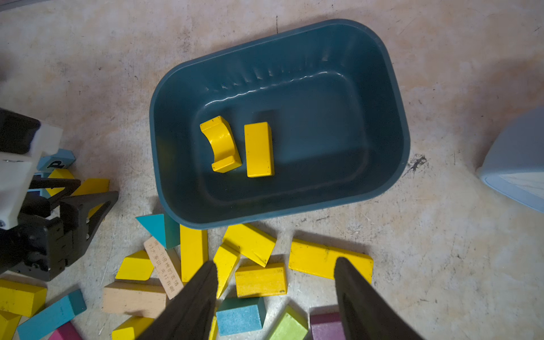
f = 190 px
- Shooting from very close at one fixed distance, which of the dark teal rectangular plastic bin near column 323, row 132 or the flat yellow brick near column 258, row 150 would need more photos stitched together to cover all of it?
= the dark teal rectangular plastic bin
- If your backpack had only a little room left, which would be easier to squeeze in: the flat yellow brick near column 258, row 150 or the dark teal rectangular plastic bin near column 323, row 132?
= the flat yellow brick
